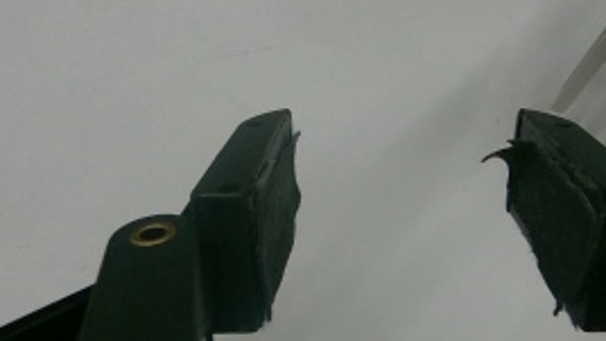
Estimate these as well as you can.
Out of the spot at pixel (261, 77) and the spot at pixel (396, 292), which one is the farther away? The spot at pixel (261, 77) is more distant.
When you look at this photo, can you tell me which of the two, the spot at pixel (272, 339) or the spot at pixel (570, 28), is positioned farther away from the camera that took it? The farther one is the spot at pixel (570, 28).
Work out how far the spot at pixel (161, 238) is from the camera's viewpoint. 78 mm.
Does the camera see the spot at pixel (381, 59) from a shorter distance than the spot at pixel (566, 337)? nope
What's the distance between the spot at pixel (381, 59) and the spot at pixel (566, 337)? Somewhere around 196 mm.
